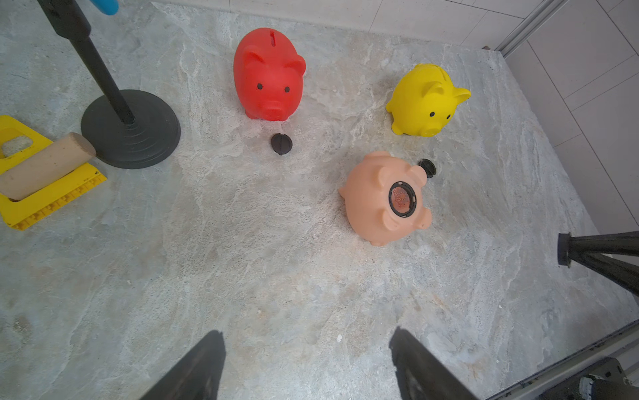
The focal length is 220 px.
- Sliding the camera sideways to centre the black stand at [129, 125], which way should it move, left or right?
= left
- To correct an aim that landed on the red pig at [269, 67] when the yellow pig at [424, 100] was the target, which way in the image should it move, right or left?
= right
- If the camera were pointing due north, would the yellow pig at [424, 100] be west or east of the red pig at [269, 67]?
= east
